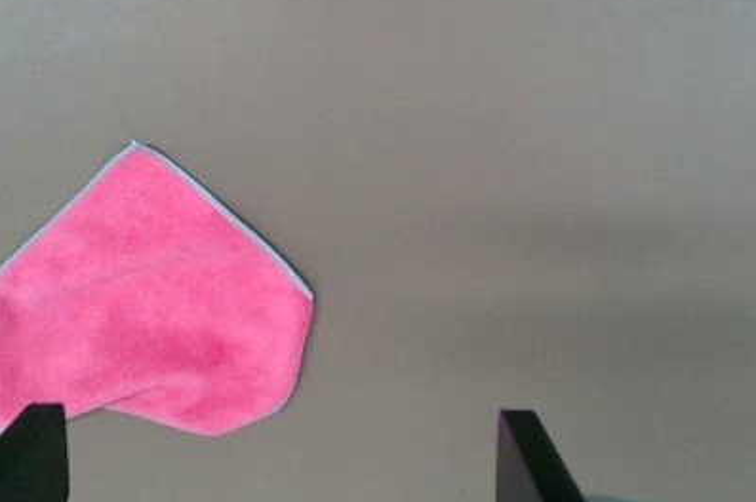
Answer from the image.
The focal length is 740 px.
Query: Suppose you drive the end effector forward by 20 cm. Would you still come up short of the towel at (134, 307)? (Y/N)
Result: Y
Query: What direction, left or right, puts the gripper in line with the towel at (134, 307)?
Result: Left, that's it.
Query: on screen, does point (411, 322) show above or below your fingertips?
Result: Point (411, 322) appears above the fingertips in the image.
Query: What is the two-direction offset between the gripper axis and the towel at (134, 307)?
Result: The gripper should go 13.9 cm left and 9.8 cm down.
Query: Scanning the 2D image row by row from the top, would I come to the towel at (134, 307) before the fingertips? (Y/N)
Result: Y.
